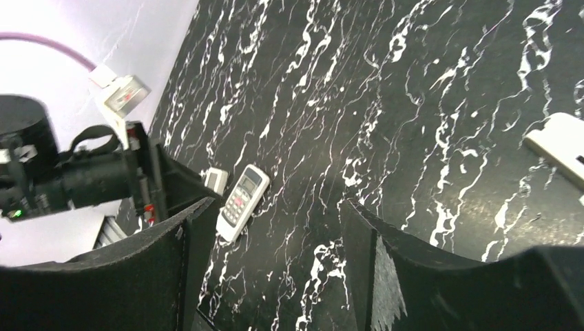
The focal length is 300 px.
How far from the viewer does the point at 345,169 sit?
436 mm

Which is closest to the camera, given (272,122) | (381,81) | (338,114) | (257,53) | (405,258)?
(405,258)

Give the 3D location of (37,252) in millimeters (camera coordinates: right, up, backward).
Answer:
(-594, -194, -688)

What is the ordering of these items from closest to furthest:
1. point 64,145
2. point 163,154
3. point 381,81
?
point 163,154 < point 381,81 < point 64,145

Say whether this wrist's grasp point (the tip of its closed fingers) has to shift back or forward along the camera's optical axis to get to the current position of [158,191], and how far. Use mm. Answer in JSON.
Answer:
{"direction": "forward", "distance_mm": 156}

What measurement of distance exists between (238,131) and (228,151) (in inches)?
1.72

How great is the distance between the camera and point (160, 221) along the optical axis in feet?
1.030

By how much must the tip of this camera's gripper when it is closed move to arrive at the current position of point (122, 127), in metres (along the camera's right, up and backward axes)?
(-0.167, 0.060, -0.156)

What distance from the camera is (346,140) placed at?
17.53 inches

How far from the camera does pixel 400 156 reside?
1.297 feet

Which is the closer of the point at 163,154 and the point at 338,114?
the point at 163,154

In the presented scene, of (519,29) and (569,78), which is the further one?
(519,29)

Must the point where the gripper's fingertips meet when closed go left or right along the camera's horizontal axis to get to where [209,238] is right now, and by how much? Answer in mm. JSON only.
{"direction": "left", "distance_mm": 30}

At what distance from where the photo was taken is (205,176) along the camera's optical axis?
602 mm

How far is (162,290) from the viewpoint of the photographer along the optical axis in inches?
3.41

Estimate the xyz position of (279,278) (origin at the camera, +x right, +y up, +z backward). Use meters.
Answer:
(-0.020, -0.169, -0.459)

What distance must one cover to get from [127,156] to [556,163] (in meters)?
0.437

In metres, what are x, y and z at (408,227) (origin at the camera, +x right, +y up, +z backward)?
(0.145, -0.074, -0.371)

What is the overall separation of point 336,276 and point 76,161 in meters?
0.338

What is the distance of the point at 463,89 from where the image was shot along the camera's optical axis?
0.369 metres

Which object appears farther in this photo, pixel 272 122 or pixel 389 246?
pixel 272 122

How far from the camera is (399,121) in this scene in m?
0.406

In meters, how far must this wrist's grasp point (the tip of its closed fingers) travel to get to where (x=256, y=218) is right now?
0.370

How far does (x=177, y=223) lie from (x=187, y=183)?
0.783ft

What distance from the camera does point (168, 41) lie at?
0.754 m

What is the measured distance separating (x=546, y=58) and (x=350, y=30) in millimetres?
263

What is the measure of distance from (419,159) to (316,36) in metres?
0.285
